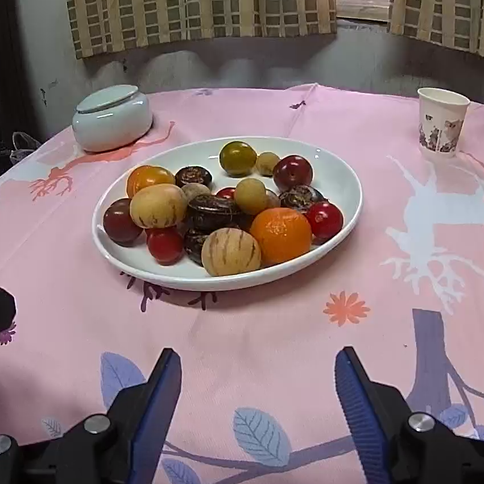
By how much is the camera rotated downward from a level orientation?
40 deg
